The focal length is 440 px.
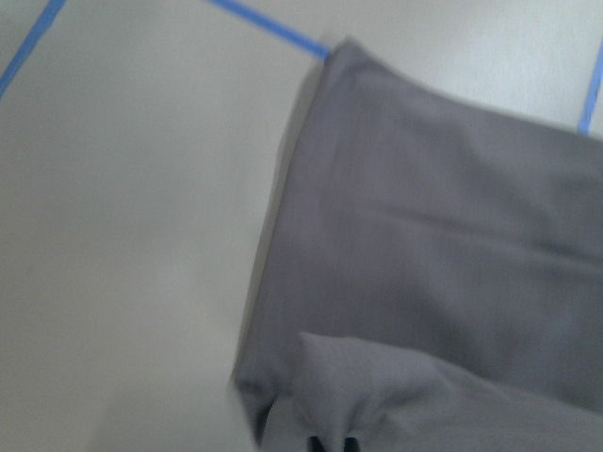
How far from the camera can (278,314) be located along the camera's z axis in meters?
0.294

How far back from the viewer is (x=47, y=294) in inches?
10.80

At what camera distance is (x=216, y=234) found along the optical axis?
297 millimetres

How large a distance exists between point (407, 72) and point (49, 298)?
298mm

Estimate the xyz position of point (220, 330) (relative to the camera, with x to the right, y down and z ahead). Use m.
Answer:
(-0.053, 0.067, 0.288)

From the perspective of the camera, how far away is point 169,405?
0.276 metres

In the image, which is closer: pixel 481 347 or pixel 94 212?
pixel 94 212

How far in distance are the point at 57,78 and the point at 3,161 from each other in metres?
0.066

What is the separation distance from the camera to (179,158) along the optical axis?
300 mm

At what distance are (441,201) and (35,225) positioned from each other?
27.7 centimetres

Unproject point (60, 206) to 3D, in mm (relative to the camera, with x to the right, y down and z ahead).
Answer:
(-156, -14, 283)

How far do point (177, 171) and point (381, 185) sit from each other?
144mm

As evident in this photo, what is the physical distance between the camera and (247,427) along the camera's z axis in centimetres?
28.2

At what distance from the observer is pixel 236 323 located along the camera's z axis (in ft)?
0.951

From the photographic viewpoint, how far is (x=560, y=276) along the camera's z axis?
33.1 cm

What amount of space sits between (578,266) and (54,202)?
378 mm

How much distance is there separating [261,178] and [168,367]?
0.139 m

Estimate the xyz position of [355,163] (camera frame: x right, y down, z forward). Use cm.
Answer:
(3.9, -4.7, 31.8)

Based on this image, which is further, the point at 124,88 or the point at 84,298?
the point at 124,88

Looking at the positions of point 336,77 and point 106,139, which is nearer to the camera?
point 106,139

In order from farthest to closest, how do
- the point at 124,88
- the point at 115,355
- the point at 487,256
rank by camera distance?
the point at 487,256, the point at 124,88, the point at 115,355

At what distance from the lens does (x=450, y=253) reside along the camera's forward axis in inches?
12.57

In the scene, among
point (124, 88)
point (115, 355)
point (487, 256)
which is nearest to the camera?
point (115, 355)
